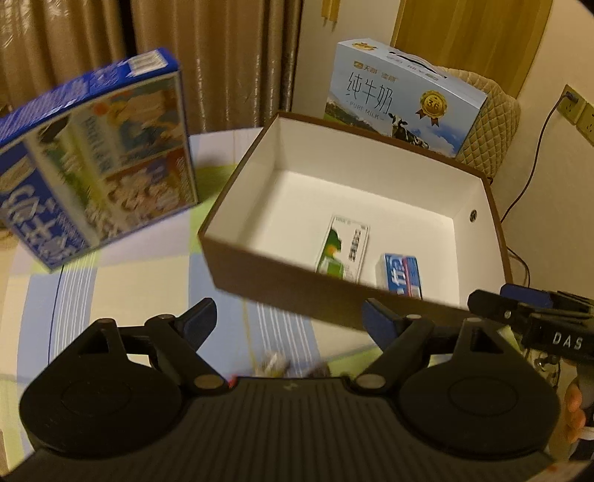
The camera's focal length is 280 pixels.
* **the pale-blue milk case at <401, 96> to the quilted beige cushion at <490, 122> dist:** 41.1 centimeters
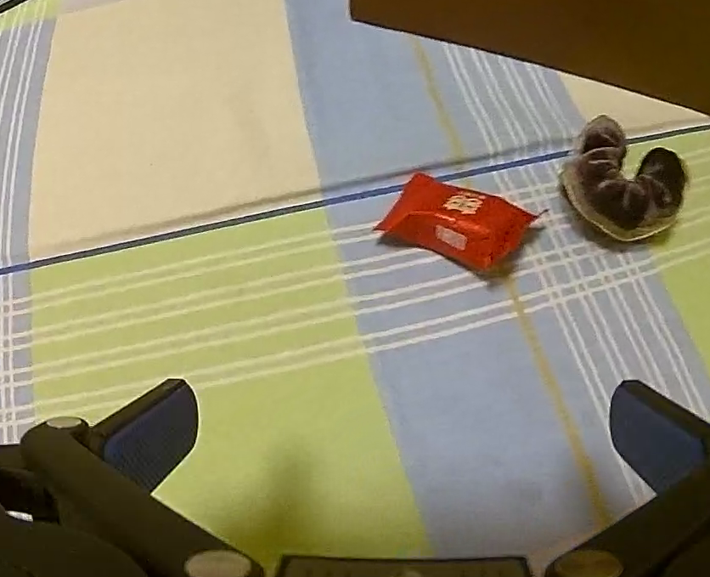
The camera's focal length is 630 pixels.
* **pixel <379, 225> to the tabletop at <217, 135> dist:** 9.3 centimeters
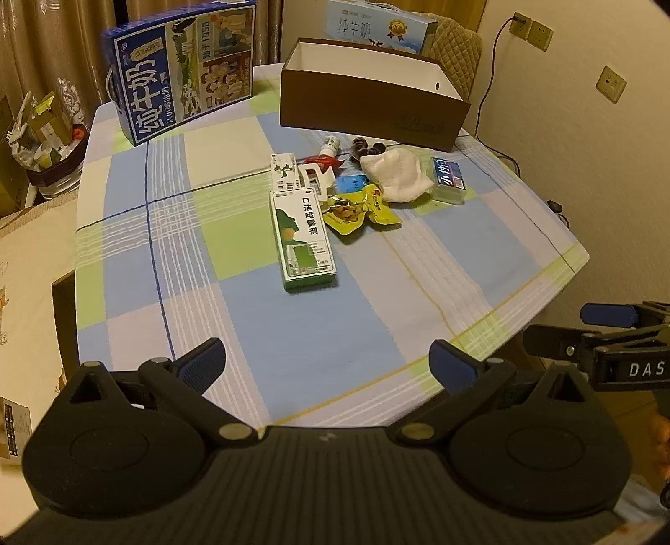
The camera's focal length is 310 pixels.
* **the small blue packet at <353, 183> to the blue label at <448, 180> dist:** 15.1 centimeters
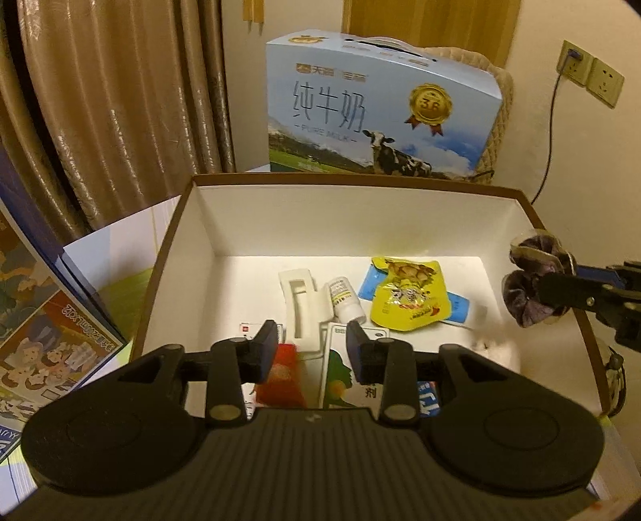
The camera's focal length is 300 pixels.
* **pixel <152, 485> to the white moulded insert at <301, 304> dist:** 24.5 centimeters
